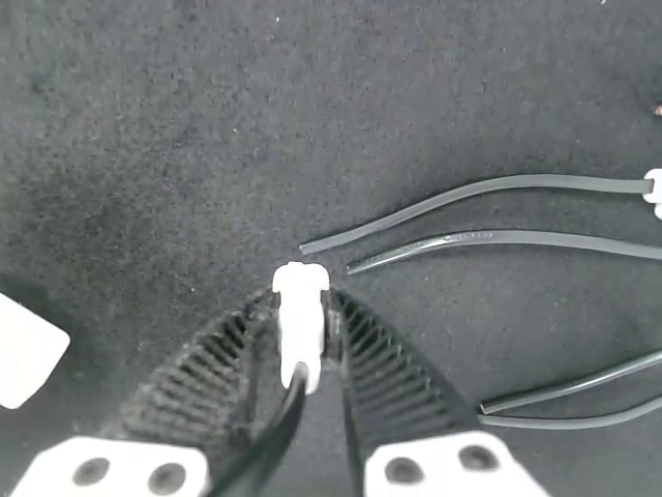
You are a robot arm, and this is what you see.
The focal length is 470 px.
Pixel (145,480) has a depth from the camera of 7 cm.
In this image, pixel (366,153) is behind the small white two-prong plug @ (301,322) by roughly 5 cm.
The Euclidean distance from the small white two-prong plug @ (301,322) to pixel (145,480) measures 6 cm.
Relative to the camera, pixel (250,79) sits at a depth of 16 cm.
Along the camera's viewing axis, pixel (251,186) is 17 cm out.
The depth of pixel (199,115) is 16 cm.
